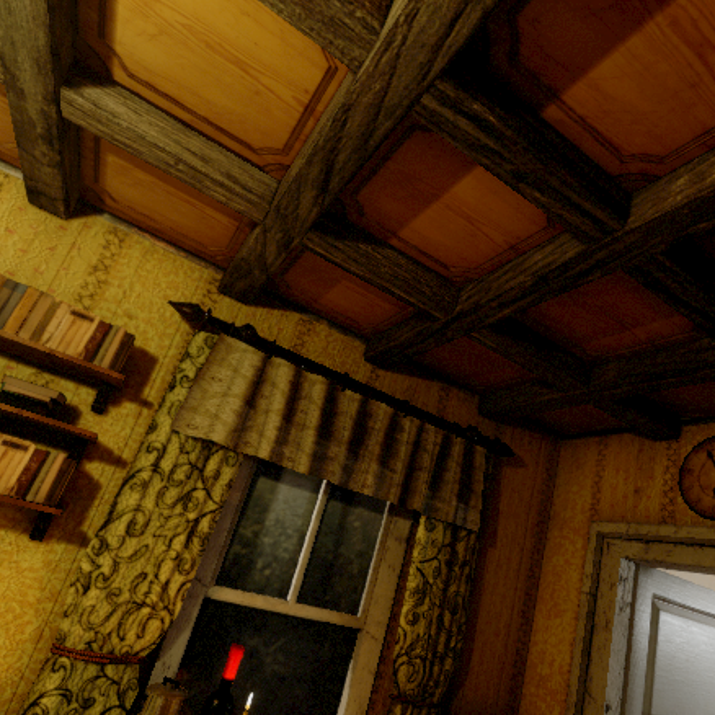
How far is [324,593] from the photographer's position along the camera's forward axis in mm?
2667

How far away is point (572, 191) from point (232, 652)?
187cm

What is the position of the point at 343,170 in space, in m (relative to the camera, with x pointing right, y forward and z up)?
(-0.03, 1.65, 0.56)

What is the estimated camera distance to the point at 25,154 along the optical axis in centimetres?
213

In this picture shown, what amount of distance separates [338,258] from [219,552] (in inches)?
57.2

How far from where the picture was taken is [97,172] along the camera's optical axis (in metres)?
2.33

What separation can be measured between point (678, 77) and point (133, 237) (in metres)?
2.30

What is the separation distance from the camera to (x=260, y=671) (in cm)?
245

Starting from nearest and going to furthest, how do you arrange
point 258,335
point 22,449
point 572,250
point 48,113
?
point 572,250, point 48,113, point 22,449, point 258,335

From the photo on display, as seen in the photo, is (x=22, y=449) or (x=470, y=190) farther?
(x=22, y=449)

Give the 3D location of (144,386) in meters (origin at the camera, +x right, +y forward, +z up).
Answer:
(-0.95, 2.50, -0.14)

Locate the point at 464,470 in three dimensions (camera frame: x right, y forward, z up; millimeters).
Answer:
(618, 2886, -651)

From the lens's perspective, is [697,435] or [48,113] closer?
[48,113]

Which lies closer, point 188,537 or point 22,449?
point 22,449

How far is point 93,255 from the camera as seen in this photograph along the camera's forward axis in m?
2.54

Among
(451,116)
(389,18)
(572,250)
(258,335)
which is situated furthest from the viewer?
(258,335)

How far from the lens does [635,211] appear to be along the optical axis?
1.48 metres

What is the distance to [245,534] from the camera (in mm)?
2577

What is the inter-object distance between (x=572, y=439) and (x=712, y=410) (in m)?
1.02

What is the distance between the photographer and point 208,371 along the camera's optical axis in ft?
7.93

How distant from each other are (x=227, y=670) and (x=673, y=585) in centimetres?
256

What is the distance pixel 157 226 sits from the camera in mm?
2585

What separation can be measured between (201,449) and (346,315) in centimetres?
101
